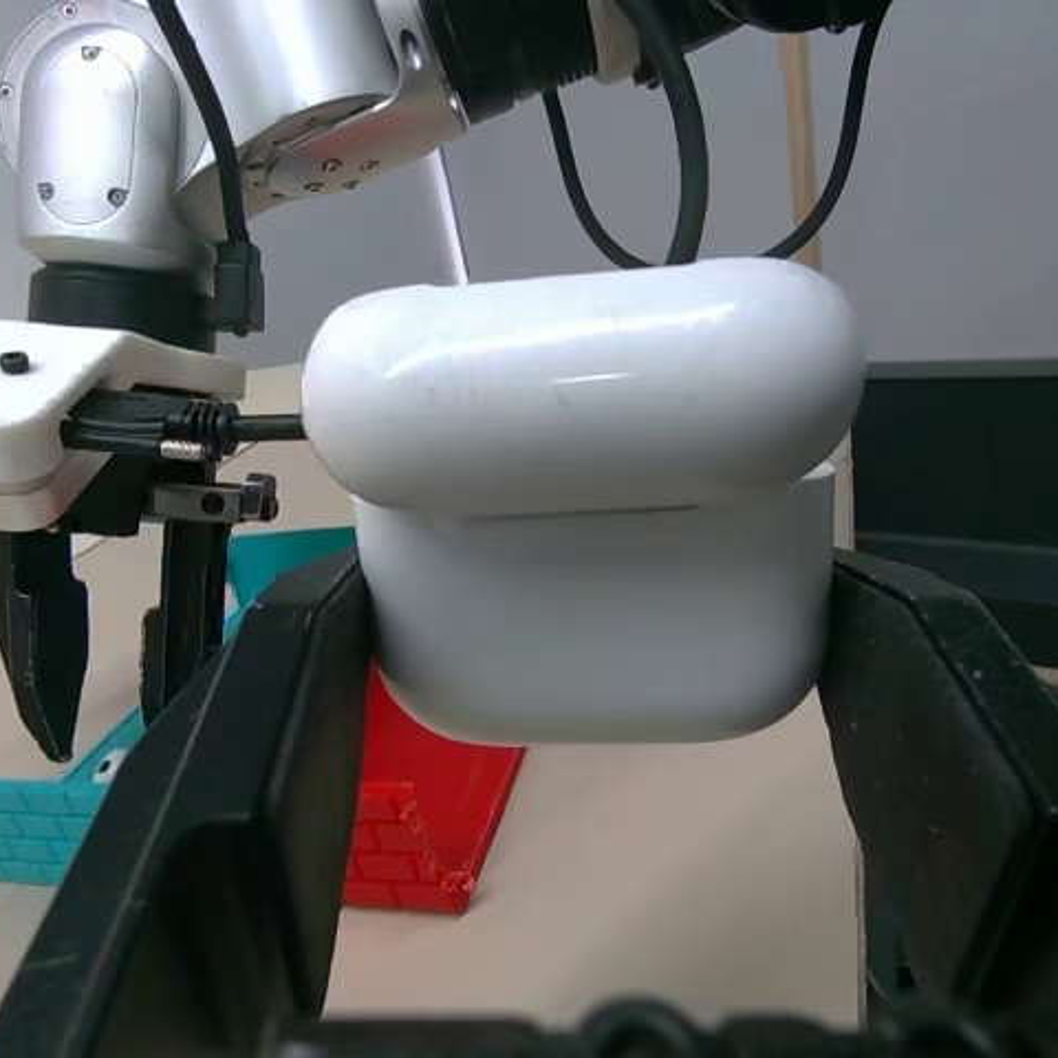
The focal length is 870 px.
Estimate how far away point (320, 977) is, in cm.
7.1
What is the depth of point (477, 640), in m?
0.089
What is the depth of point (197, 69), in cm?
19.7
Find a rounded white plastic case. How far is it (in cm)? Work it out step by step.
Position in the image: (591, 543)
Edge pixels: (357, 532), (831, 489)
Size in the image = √((831 - 357)² + (532 - 489)²) = 476 px
Real size ≈ 4.7 cm
Distance = focal length · real size / size in the image = 870 · 4.7 / 476 = 8.6 cm
